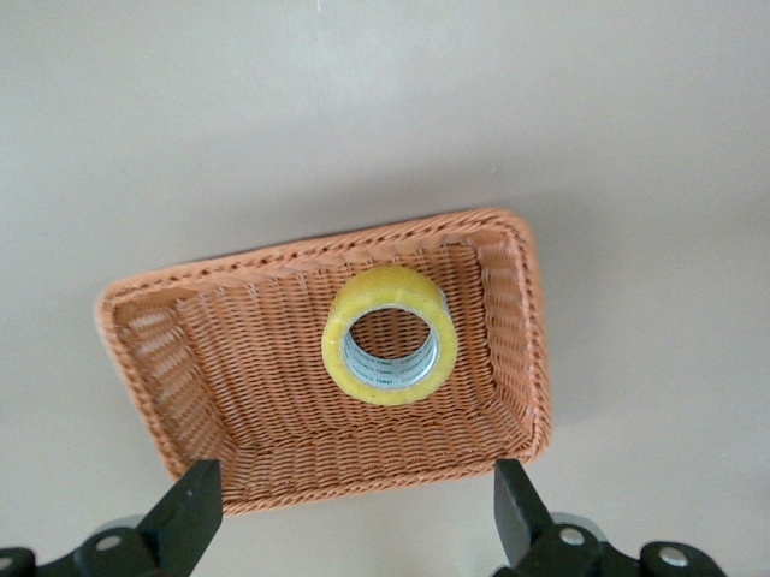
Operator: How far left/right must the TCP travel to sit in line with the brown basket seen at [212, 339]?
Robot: 5.9 inches left
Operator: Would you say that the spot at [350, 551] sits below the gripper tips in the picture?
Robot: yes
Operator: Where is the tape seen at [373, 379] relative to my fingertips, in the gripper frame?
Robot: 0.1 inches left / 1.2 inches down / 9.0 inches forward
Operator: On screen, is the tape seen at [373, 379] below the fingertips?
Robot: no
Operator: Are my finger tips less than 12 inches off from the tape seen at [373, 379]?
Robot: yes
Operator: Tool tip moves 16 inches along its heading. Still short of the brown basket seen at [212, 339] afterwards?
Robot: no
